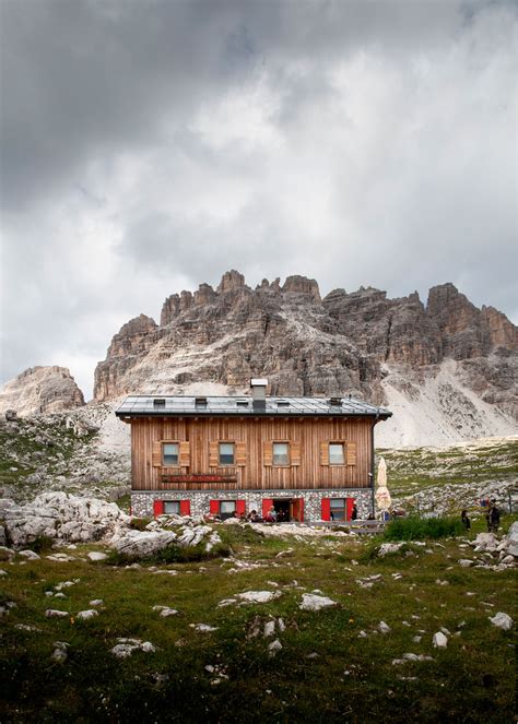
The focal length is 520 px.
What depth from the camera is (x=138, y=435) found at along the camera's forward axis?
33.3m

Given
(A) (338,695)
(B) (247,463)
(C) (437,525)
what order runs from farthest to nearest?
(B) (247,463) > (C) (437,525) > (A) (338,695)

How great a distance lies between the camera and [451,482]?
5678 centimetres

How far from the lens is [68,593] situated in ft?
40.2

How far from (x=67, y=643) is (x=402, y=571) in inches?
395

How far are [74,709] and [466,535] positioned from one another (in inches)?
689

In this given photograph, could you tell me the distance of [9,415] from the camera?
7500 centimetres

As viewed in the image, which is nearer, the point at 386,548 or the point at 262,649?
the point at 262,649

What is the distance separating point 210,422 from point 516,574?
22415mm

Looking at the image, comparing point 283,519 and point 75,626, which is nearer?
point 75,626

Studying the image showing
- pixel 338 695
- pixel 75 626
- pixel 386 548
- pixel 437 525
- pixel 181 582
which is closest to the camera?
pixel 338 695

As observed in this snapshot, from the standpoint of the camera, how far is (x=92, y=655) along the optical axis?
8797mm

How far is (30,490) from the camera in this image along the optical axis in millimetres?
49500

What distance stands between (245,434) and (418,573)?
20.0 m

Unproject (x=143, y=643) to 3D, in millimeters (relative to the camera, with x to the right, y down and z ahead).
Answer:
(-2069, 5059, 9258)

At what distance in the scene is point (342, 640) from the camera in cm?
981

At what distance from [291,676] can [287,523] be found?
20545 mm

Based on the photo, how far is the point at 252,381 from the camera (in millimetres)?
36469

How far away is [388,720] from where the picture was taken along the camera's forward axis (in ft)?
24.5

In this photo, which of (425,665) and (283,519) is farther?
(283,519)

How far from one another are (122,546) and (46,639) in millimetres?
8295

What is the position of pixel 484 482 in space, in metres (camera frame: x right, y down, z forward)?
(21.19, 11.29, 48.44)

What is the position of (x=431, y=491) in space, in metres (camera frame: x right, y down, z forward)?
(16.28, 12.30, 48.81)
